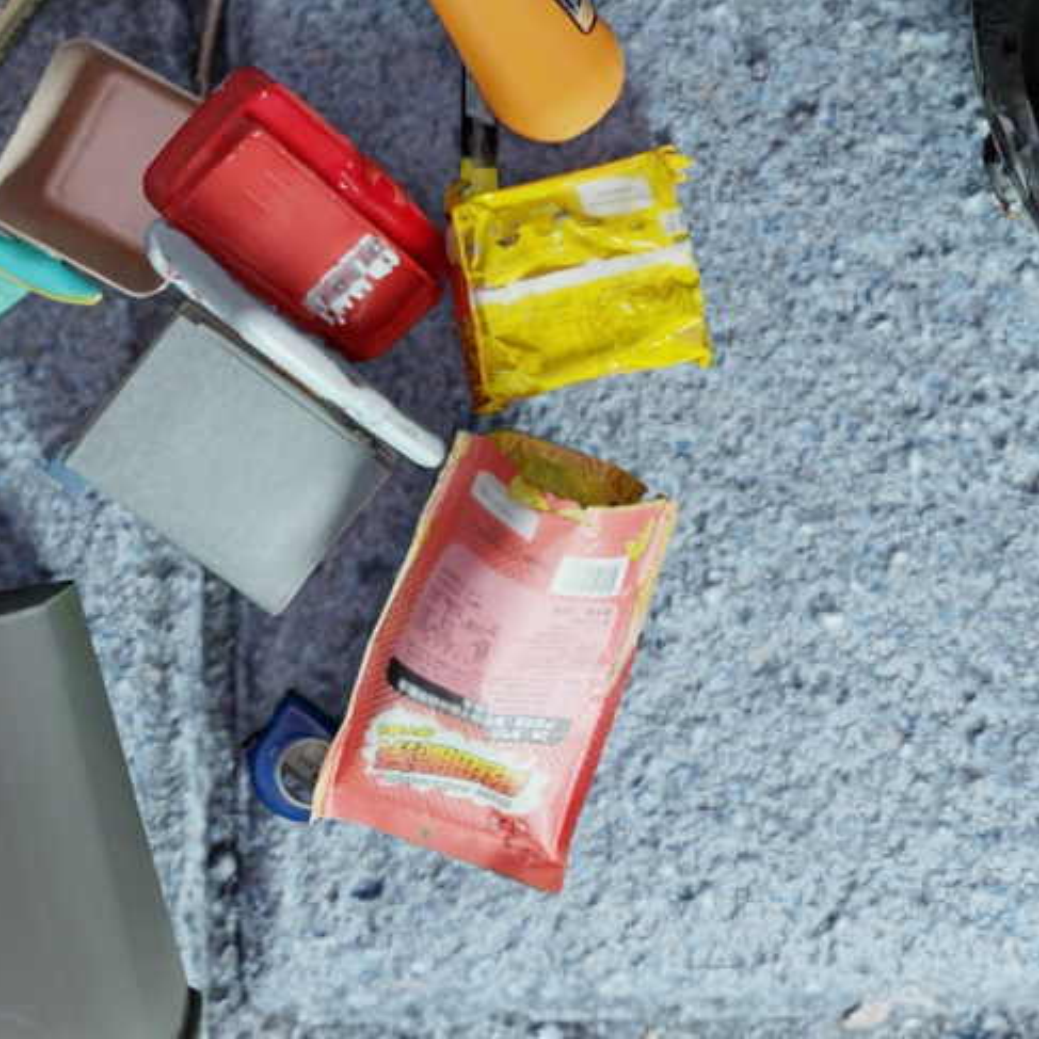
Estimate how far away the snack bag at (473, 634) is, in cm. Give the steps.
Opposite edges: (564, 447), (434, 851)
Physical size ≈ 19.7 cm
Size in the image = √((564 - 434)² + (851 - 447)²) = 424 px
Focal length ≈ 1960 px
Depth = focal length × physical size / size in the image = 1960 × 19.7 / 424 = 91.1 cm
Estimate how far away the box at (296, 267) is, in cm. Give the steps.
Opposite edges: (150, 229), (443, 461)
Physical size ≈ 16.1 cm
Size in the image = √((443 - 150)² + (461 - 229)²) = 374 px
Depth = focal length × physical size / size in the image = 1960 × 16.1 / 374 = 84.4 cm
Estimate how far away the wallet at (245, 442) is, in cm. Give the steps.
Opposite edges: (118, 385), (337, 544)
Physical size ≈ 12.9 cm
Size in the image = √((337 - 118)² + (544 - 385)²) = 271 px
Depth = focal length × physical size / size in the image = 1960 × 12.9 / 271 = 93.3 cm
